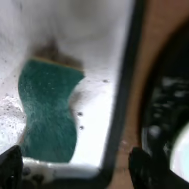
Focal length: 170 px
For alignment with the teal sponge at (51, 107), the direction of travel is left.
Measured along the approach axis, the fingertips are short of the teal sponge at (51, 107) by 3.8 in.
